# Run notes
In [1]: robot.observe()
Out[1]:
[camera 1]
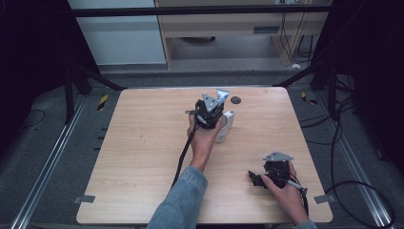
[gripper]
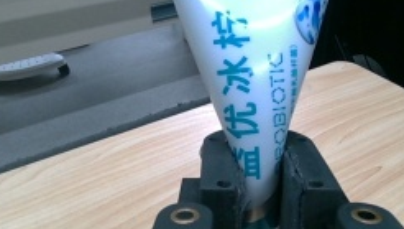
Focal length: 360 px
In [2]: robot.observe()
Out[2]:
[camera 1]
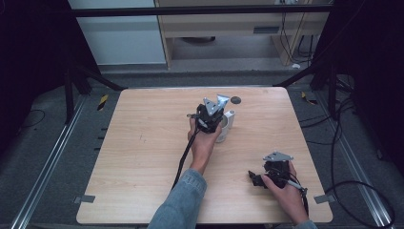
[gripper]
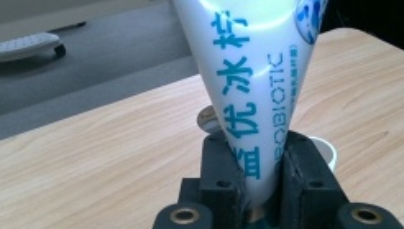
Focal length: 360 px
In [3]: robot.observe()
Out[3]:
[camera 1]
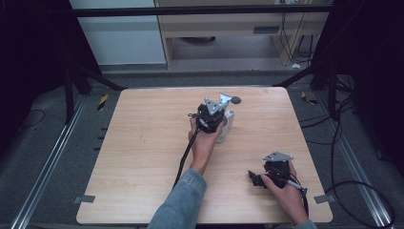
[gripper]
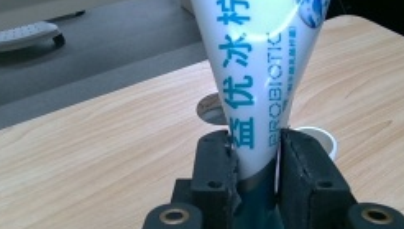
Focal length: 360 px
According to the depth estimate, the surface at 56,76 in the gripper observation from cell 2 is 1.68 m from the camera.
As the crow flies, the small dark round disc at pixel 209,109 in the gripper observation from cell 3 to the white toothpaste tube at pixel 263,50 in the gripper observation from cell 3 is 0.26 m.
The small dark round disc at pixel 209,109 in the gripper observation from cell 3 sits 0.34 m from the camera.
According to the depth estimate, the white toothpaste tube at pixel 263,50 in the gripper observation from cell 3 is 0.08 m from the camera.
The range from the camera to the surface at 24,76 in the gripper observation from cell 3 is 1.63 m.
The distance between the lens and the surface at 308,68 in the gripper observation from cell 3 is 0.38 m.
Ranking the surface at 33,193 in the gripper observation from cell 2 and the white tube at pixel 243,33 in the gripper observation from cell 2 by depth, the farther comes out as the surface at 33,193 in the gripper observation from cell 2.
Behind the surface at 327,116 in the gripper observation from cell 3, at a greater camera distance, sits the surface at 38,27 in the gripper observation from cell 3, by 1.42 m.
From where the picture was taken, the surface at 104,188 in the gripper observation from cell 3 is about 0.27 m away.
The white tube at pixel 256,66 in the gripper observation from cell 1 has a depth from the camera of 0.08 m.
